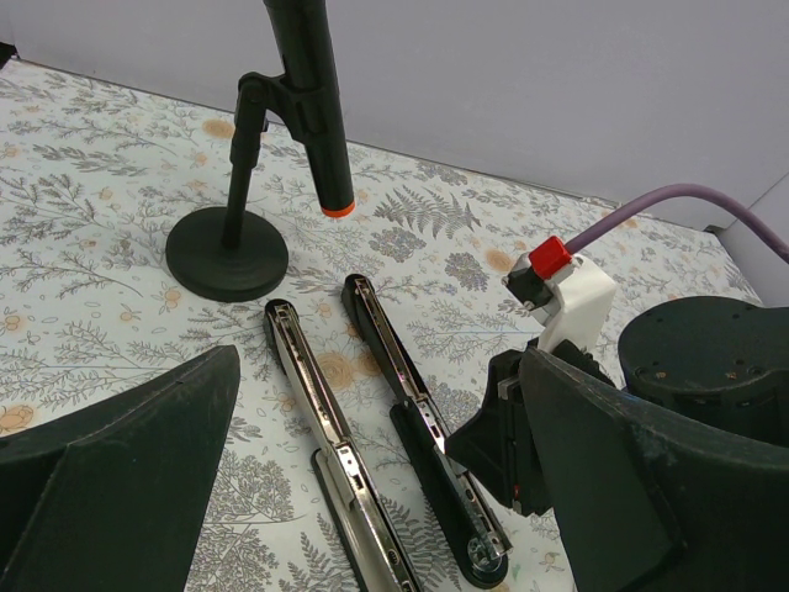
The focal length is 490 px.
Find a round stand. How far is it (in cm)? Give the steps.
Pixel: (223, 274)
Edge pixels: (166, 242), (286, 267)
Span in pixels = √((286 - 166)² + (267 - 242)²) = 123 px
True span ≈ 11.2 cm
Depth = focal length × true span / span in pixels = 490 × 11.2 / 123 = 44.6 cm
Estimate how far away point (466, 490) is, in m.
0.38
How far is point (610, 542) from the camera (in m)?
0.09
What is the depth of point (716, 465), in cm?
6.3
